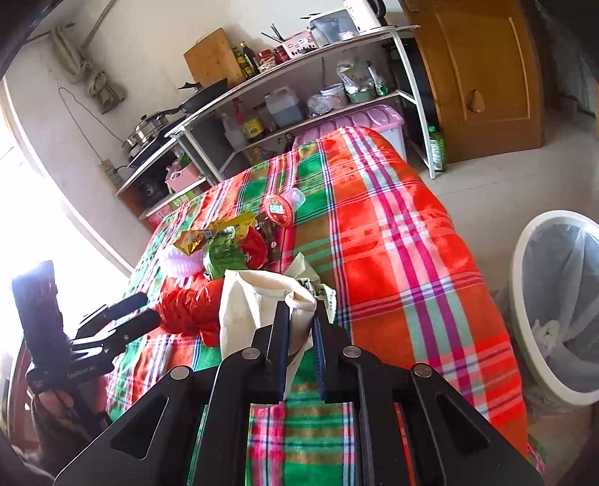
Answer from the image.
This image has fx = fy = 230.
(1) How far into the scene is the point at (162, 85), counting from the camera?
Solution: 104.4 centimetres
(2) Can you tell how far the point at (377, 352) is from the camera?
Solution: 14.3 centimetres
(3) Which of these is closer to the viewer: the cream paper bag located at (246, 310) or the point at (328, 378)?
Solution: the point at (328, 378)
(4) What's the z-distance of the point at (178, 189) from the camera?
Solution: 111.6 centimetres
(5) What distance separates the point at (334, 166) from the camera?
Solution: 33.8 centimetres
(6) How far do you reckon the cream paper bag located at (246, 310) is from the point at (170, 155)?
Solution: 132.8 centimetres
